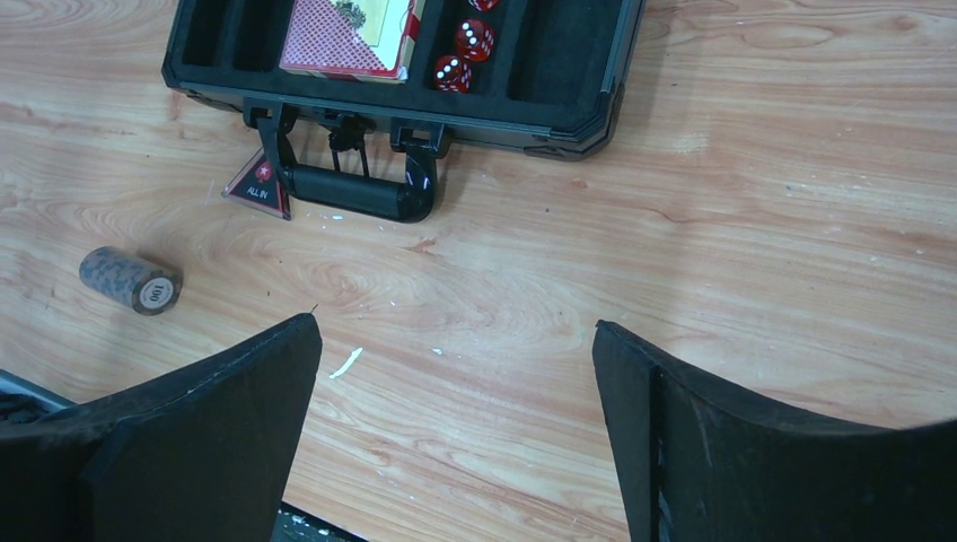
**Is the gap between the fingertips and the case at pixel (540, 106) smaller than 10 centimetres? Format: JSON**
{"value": false}

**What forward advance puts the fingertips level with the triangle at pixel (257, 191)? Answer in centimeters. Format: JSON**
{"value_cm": 20.5}

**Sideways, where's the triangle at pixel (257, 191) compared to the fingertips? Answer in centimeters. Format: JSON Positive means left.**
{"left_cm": 16.4}

